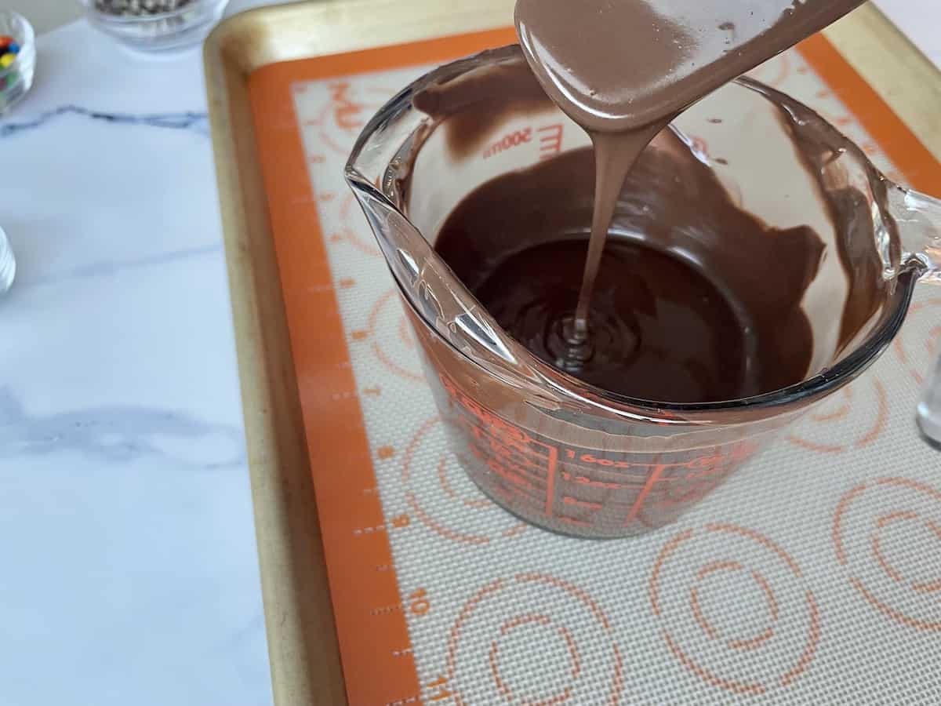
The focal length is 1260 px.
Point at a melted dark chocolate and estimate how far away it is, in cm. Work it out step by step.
Pixel: (641, 277)
Endpoints: (447, 220), (808, 328)
Apparent size = sqrt((808 - 447)^2 + (328 - 220)^2) = 377 px
True size: about 9.8 cm
Distance from the camera = focal length * true size / apparent size = 1260 * 9.8 / 377 = 32.8 cm
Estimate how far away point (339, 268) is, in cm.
34.8
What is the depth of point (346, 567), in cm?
29.7
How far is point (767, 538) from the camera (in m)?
0.305
